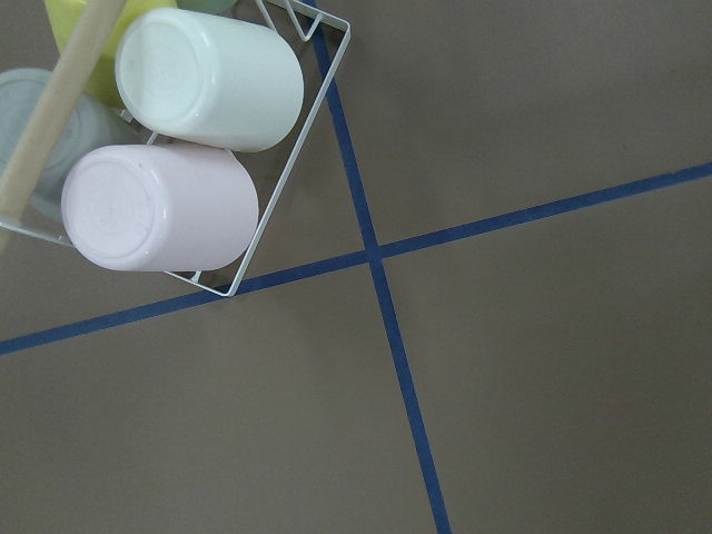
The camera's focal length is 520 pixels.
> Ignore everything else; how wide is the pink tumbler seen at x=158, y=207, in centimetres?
6.2 centimetres
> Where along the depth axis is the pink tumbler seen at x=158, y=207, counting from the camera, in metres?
0.234 metres
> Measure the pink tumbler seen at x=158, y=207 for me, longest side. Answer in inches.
3.9 inches
